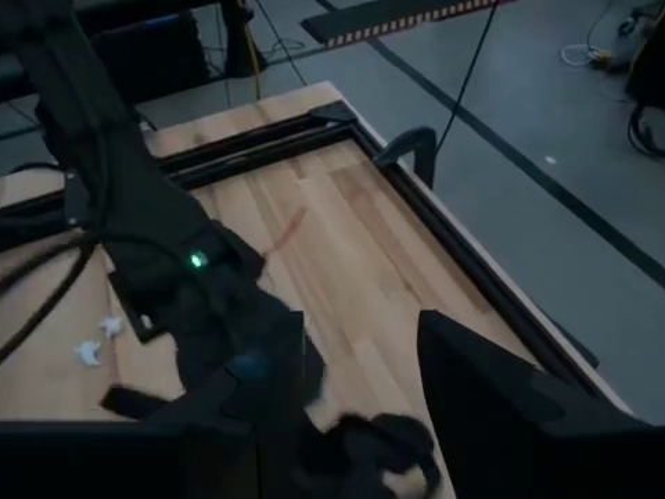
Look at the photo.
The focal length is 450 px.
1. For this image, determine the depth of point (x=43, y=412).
Approx. 0.4 m
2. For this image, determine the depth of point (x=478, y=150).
Approx. 2.1 m
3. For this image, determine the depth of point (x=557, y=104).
Approx. 2.3 m
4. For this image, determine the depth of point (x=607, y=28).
Approx. 2.7 m
